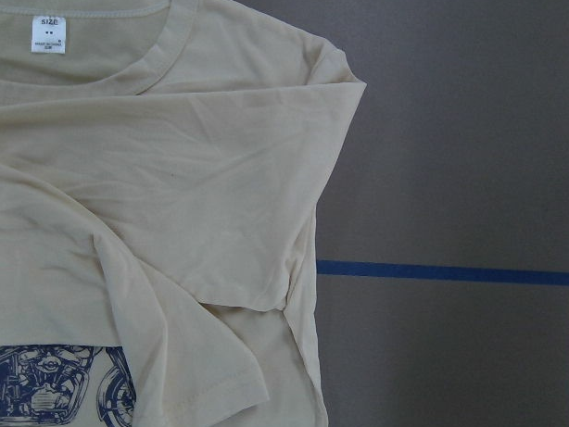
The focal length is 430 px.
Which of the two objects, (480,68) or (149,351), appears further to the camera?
(480,68)

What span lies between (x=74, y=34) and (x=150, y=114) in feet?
0.237

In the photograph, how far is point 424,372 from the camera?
0.310m

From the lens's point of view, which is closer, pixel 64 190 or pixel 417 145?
pixel 64 190

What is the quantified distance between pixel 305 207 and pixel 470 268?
0.137 m

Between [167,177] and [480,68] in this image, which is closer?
[167,177]

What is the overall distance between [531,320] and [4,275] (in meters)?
0.371

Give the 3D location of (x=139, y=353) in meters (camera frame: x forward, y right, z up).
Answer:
(0.264, -0.090, -0.087)

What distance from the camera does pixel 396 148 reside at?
0.314 meters

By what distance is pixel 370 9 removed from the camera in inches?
12.40

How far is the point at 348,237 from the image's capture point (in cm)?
30.6

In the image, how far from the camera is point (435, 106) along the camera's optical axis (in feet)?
1.048

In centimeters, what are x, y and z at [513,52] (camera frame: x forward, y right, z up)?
(33.0, 17.5, 12.3)

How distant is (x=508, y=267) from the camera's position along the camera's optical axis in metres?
0.323

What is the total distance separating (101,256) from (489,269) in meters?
0.273

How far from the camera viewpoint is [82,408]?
0.273m

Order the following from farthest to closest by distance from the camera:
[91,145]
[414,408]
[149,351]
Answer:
1. [414,408]
2. [91,145]
3. [149,351]

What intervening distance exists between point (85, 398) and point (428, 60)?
333 mm

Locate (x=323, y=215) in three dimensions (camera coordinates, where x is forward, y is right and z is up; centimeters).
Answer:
(30.4, 2.8, -0.1)

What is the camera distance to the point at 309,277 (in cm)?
28.8

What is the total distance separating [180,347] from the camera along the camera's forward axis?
0.892 feet

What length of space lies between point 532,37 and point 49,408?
433mm

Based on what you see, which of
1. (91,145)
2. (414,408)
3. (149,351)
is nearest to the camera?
(149,351)
